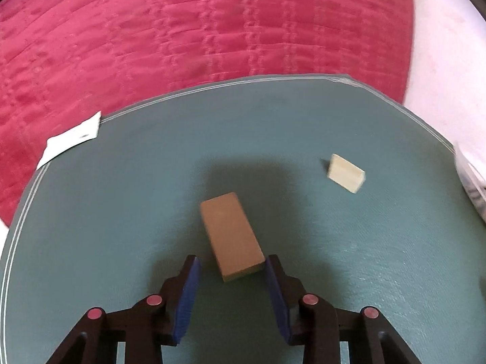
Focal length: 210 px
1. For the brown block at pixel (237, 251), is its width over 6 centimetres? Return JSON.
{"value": false}
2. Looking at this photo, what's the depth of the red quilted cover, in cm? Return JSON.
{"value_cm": 31.0}
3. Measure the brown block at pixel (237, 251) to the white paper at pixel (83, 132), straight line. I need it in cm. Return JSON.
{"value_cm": 37.1}
